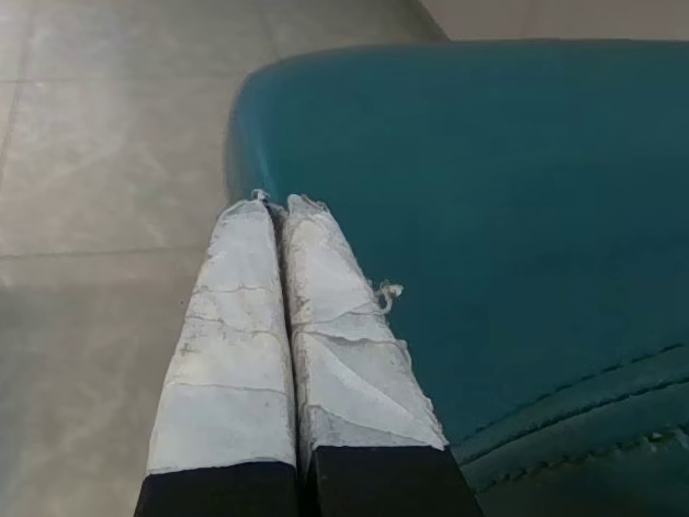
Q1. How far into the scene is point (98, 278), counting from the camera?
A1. Roughly 110.4 cm from the viewpoint.

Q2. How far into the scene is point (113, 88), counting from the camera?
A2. Roughly 154.2 cm from the viewpoint.

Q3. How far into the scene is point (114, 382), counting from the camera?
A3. Roughly 96.2 cm from the viewpoint.

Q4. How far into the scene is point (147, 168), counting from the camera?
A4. Roughly 133.7 cm from the viewpoint.

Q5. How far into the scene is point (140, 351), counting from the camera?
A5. Roughly 101.3 cm from the viewpoint.

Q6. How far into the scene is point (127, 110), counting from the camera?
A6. Roughly 148.0 cm from the viewpoint.

